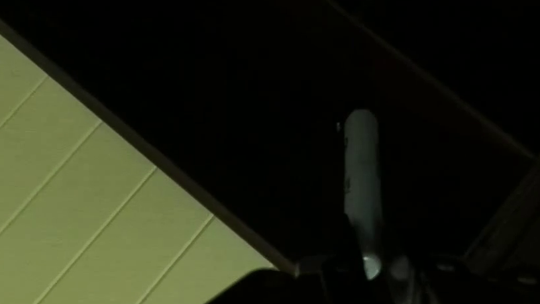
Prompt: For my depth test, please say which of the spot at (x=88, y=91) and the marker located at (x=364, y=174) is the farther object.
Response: The spot at (x=88, y=91)

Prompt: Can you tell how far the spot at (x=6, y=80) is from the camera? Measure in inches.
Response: 22.1 in

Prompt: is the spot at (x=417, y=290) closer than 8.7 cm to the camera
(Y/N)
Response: N

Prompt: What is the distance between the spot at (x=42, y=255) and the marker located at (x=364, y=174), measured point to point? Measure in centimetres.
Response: 44.9 cm

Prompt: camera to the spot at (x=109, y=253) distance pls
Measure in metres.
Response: 0.507 m

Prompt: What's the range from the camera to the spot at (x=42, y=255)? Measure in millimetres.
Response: 509 mm

